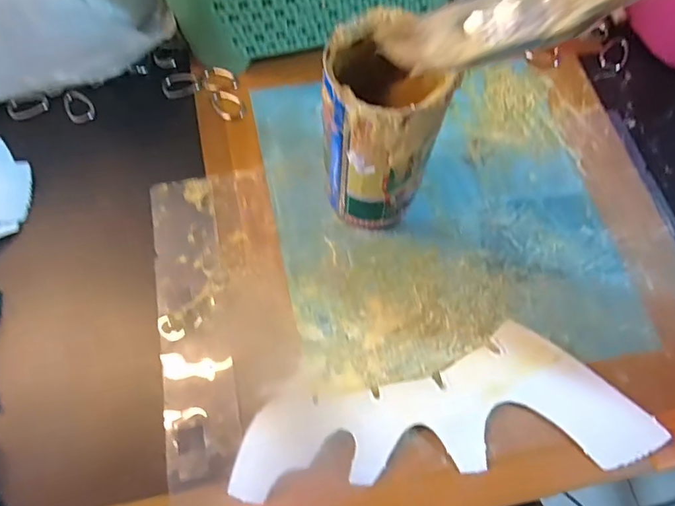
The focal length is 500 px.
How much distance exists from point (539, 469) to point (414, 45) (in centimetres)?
24.1

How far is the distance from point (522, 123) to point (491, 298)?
0.145 m

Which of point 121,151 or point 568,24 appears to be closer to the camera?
point 568,24

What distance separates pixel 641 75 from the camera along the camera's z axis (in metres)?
0.402

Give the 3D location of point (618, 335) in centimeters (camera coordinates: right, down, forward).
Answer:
(17.4, 5.1, 31.5)

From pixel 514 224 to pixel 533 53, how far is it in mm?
163

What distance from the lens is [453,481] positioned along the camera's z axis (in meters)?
0.285

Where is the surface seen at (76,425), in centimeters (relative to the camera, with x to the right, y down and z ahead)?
(-15.3, 10.2, 29.2)

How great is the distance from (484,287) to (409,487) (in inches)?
5.10

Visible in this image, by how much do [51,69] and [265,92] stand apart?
14.9 centimetres

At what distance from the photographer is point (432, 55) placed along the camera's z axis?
0.189 m

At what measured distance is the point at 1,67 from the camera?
31.8 cm

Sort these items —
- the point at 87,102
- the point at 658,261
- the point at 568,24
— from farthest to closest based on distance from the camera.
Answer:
the point at 87,102
the point at 658,261
the point at 568,24

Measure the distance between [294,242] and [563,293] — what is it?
7.04 inches

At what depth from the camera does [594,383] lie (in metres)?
0.296

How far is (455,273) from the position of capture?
33.0 centimetres

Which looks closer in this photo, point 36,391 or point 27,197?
point 36,391

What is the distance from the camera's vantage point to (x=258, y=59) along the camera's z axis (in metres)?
0.391

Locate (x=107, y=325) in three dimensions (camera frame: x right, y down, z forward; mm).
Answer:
(-145, 46, 313)

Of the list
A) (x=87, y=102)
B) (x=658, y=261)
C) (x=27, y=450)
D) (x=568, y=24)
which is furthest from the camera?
(x=87, y=102)

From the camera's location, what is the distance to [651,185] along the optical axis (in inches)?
14.28

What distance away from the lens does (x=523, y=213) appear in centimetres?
35.0

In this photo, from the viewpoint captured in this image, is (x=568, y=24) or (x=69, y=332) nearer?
(x=568, y=24)
